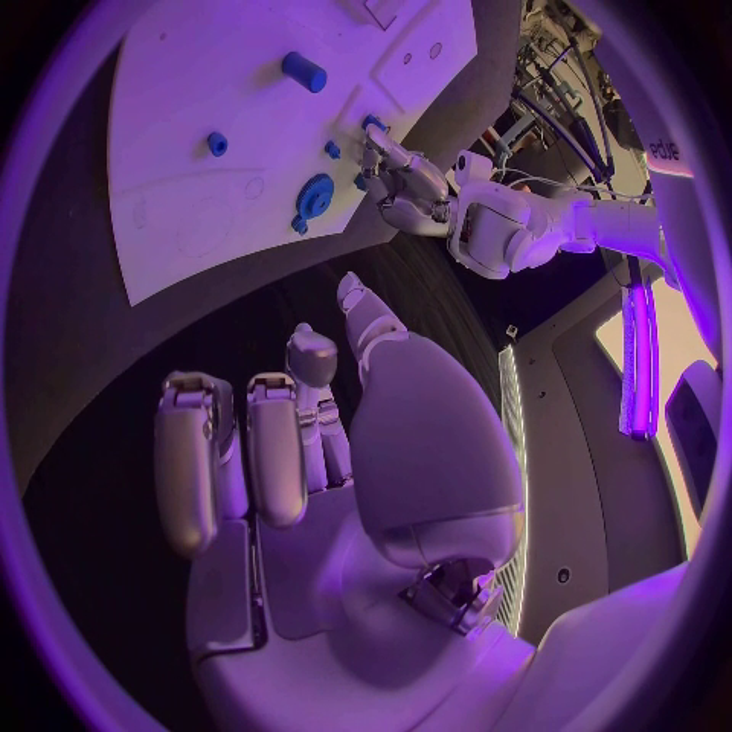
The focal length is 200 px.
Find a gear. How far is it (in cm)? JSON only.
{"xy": [314, 200], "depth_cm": 23.8}
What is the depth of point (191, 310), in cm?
21.7
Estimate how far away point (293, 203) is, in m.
0.233
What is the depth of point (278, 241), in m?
0.270
